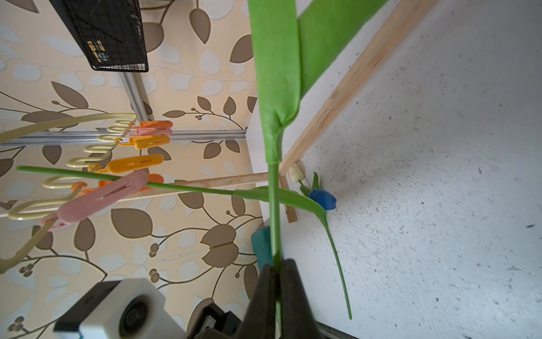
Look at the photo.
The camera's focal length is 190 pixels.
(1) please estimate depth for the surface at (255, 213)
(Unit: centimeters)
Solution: Approximately 85.3 centimeters.
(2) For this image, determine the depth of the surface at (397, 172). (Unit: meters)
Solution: 0.264 meters or so.
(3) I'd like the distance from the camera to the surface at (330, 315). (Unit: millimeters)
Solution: The surface at (330, 315) sits about 435 millimeters away.
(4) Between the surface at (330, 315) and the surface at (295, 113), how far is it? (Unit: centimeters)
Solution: Around 50.5 centimeters.
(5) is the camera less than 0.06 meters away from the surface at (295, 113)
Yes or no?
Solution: no
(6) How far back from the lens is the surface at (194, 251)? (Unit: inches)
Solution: The camera is 28.1 inches from the surface at (194, 251).
